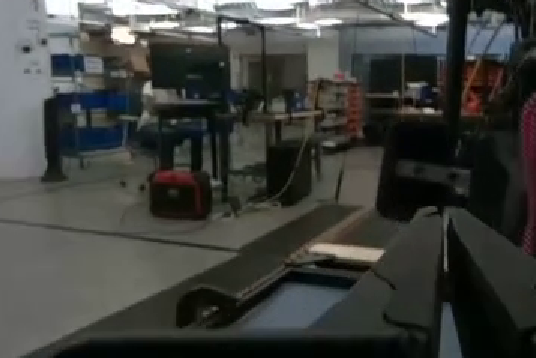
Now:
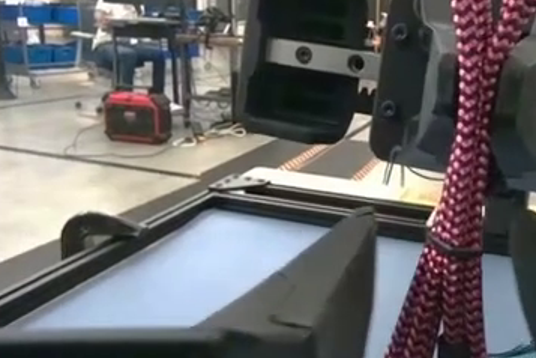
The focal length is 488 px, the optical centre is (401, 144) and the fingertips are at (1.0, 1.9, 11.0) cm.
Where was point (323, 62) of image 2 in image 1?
[431, 175]
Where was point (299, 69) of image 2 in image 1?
[415, 180]
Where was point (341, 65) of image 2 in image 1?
[443, 177]
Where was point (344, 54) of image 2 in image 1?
[445, 171]
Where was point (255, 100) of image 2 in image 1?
[386, 199]
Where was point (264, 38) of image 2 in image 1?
[393, 160]
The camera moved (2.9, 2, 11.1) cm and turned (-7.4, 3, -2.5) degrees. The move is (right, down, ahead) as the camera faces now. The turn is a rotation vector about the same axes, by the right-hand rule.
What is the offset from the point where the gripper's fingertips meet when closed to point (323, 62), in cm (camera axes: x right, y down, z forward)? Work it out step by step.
Same point in image 1: (431, 175)
Lens distortion: small
With the camera's turn undone = (431, 175) rotated by (7.4, -3, 2.5) degrees = (405, 113)
Disparity in x = 405 - 323 = 82 px
Pixels from centre = 405 - 401 = 4 px
Depth = (focal length * move right - pixels from centre * move ahead) / disparity = (488 * 2.9 - 4 * 11.1) / 82 = (1415.2 - 44.4) / 82 = 1370.8 / 82 = 16.7 cm
Right of the camera = (x - centre x) * depth / focal length = (323 - 401) * 16.7 / 488 = -2.7 cm
Down from the camera = (y - centre y) * depth / focal length = (62 - 144) * 16.7 / 488 = -2.8 cm
Offset = (right, down, depth) - fingertips = (-2.7, -2.8, 16.7) - (1.0, 1.9, 11.0) = (-3.7, -4.7, 5.7) cm
Between the fingers? no
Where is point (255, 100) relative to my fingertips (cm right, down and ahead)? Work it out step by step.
Same point in image 1: (386, 199)
Lens distortion: small
With the camera's turn undone = (386, 199) rotated by (7.4, -3, 2.5) degrees = (359, 135)
Disparity in x = 359 - 255 = 104 px
Pixels from centre = 359 - 401 = -42 px
Depth = (focal length * move right - pixels from centre * move ahead) / disparity = (488 * 2.9 - (-42) * 11.1) / 104 = (1415.2 - (-466.2)) / 104 = 1881.4 / 104 = 18.1 cm
Right of the camera = (x - centre x) * depth / focal length = (255 - 401) * 18.1 / 488 = -5.4 cm
Down from the camera = (y - centre y) * depth / focal length = (100 - 144) * 18.1 / 488 = -1.6 cm
Offset = (right, down, depth) - fingertips = (-5.4, -1.6, 18.1) - (1.0, 1.9, 11.0) = (-6.4, -3.5, 7.1) cm
Between the fingers? no
